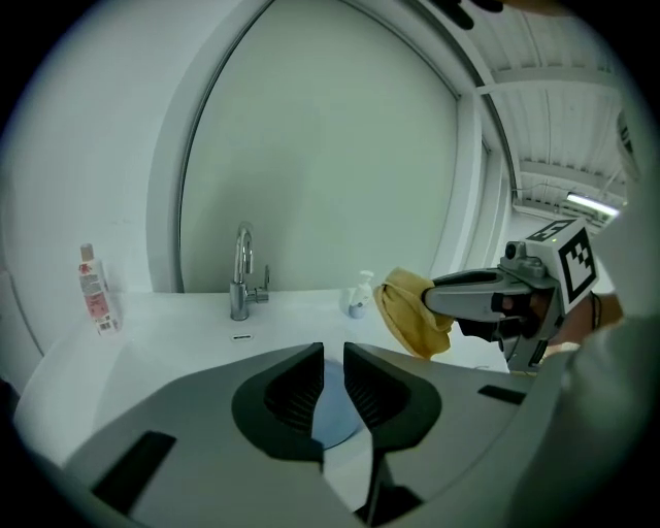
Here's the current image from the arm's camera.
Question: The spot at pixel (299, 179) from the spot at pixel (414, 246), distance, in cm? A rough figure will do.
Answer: 80 cm

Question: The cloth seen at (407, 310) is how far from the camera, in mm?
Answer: 162 mm

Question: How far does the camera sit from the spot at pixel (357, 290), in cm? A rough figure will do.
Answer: 50 cm

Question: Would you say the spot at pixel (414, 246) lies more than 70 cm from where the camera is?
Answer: yes

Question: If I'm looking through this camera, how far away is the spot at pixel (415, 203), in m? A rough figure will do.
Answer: 0.83 m

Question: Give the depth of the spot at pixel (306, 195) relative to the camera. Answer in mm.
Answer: 548 mm

